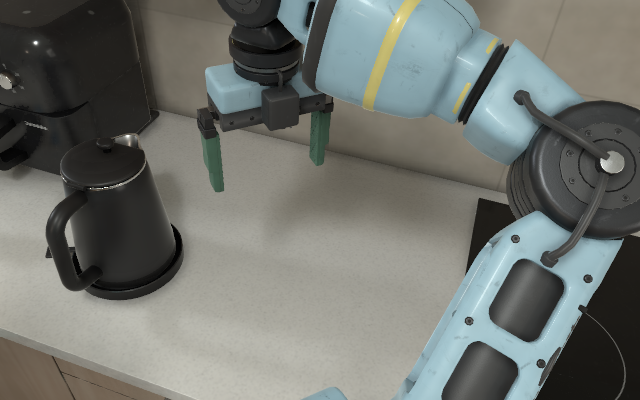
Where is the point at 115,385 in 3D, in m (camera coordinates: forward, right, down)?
(0.913, -0.349, 0.317)

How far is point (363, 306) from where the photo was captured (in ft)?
2.874

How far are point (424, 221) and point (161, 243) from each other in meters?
0.490

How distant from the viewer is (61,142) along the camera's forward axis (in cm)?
97.8

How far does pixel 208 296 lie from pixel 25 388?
1.664 ft

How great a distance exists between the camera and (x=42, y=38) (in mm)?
882

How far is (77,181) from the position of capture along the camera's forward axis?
742 mm

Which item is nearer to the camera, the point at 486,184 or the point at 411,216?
the point at 411,216

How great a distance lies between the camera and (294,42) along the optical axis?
49.6 cm

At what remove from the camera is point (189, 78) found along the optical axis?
1.189m

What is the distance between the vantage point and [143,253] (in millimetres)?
835

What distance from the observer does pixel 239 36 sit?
474mm

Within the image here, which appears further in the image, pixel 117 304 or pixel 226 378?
pixel 117 304

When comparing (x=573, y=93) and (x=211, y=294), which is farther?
(x=211, y=294)

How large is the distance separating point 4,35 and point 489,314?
34.96 inches

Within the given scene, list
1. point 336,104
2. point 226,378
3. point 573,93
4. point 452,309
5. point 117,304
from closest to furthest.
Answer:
point 573,93 → point 452,309 → point 226,378 → point 117,304 → point 336,104

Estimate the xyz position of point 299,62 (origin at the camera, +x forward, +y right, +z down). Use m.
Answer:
(0.517, -0.020, -0.133)

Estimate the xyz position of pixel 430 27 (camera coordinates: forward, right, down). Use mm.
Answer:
(380, 78, -122)

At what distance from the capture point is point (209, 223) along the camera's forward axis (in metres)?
1.002

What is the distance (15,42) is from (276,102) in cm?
61.6

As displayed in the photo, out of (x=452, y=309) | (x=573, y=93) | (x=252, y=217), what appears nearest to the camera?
(x=573, y=93)

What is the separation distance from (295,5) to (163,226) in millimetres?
529

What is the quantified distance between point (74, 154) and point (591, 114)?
0.686 meters
